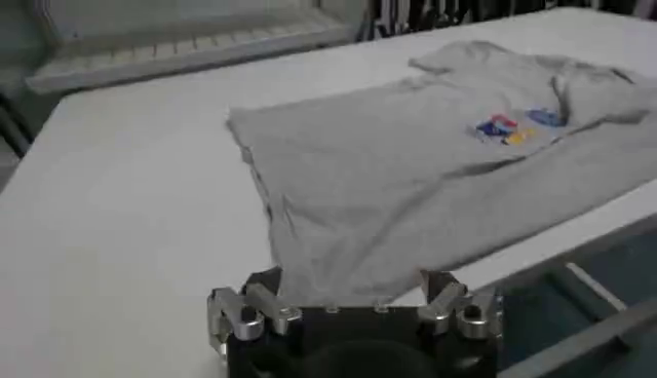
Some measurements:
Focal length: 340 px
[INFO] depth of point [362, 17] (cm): 139.5
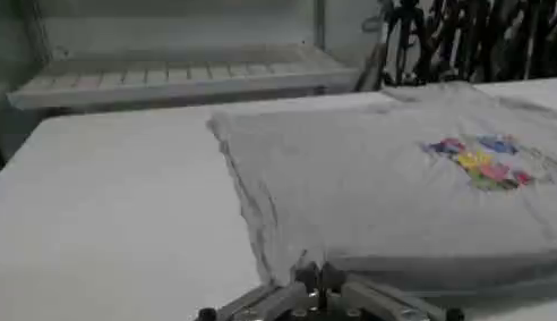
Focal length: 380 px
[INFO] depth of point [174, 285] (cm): 29.5
